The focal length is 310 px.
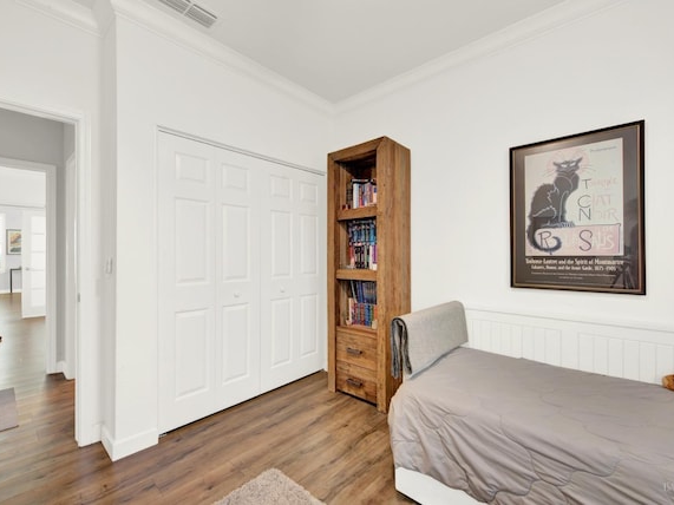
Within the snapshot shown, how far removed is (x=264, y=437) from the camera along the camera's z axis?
2049 millimetres

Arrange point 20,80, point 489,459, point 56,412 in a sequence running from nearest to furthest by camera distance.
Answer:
point 489,459 < point 20,80 < point 56,412

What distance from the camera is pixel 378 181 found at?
2459 millimetres

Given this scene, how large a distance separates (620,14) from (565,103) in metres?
0.49

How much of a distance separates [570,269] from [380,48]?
2.02 metres

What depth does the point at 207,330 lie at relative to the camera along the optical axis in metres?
2.26

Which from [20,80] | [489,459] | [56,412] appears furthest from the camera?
[56,412]

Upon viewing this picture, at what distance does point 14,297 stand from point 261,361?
9.02m

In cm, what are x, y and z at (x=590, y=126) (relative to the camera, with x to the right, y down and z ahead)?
(151, -75, 193)

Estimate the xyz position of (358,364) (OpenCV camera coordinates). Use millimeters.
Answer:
(169, 913, 2583)

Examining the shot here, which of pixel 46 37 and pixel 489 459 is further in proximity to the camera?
pixel 46 37

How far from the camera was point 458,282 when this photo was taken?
2442 millimetres

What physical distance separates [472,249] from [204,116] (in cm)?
218

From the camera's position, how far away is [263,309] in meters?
2.64

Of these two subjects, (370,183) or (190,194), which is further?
(370,183)

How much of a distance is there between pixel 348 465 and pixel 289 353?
48.7 inches

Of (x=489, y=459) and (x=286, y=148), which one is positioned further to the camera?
(x=286, y=148)

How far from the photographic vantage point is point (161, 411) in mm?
2017

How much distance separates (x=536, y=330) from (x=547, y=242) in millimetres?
580

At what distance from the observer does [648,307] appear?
1785 millimetres

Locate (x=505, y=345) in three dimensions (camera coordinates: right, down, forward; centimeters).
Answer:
(116, 64, 222)

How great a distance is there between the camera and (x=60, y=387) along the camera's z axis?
2.74 m

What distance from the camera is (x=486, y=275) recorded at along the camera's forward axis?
7.57ft
